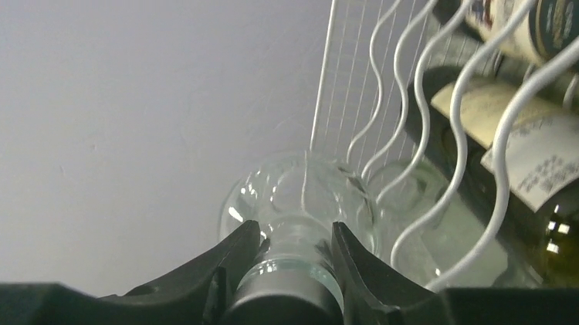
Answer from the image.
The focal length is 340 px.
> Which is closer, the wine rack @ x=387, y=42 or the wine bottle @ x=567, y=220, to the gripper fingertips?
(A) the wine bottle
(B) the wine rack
A
